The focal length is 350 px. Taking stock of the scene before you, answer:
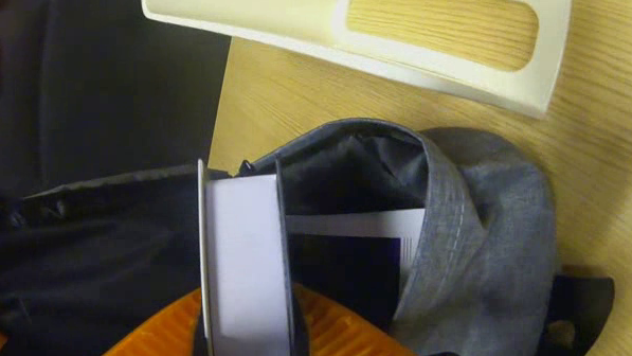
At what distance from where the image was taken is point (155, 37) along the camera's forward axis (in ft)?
1.442

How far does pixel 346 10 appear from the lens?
0.269 metres

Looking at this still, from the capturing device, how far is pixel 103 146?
483 millimetres

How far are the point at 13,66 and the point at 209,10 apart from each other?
1.170 ft

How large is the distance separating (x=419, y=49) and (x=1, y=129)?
563 millimetres

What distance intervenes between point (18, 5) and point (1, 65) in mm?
103

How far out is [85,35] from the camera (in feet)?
1.190

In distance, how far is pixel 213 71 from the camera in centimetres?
54.4

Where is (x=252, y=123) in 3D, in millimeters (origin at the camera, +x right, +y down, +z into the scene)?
(-88, -86, 462)

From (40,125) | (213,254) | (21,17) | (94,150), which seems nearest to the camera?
(213,254)

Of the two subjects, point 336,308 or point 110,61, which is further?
point 110,61

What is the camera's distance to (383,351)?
0.093 meters

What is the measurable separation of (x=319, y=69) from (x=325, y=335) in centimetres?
29.7

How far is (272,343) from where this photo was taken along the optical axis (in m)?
0.109

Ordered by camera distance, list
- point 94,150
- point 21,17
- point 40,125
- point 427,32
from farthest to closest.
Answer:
point 94,150, point 40,125, point 21,17, point 427,32

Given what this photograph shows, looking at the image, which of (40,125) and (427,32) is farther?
(40,125)

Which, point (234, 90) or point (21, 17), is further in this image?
point (234, 90)

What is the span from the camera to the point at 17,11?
26.9cm

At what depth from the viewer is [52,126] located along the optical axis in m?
0.403

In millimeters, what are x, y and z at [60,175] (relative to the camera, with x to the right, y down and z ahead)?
(-426, 5, 455)

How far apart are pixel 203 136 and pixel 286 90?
0.286m

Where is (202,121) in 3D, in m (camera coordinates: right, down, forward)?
(-0.206, -0.118, 0.588)

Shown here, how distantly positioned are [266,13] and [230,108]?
12.25 inches
